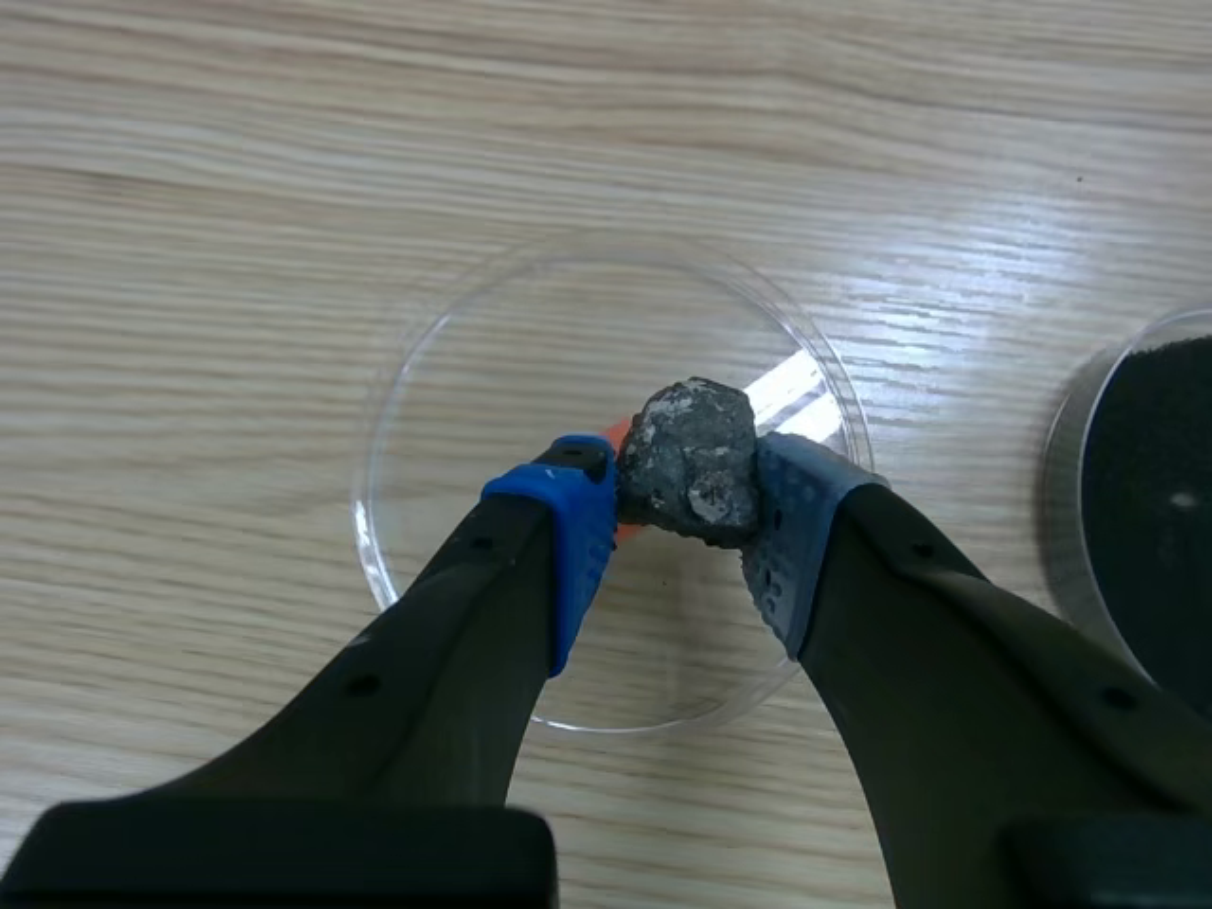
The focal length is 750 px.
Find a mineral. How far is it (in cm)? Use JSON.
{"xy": [692, 461], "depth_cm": 13.4}
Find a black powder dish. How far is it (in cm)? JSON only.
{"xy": [1146, 514], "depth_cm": 13.7}
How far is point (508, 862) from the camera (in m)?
0.049
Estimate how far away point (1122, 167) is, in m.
0.155
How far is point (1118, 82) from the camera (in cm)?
15.8
